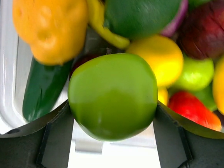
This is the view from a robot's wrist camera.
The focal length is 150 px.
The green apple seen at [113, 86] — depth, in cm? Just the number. 10.6
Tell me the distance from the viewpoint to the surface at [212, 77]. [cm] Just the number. 21.5
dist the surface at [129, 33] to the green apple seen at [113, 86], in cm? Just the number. 6.4
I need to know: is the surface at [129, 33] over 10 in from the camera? No
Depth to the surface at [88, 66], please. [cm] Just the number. 11.2
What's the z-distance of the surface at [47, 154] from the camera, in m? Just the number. 0.078
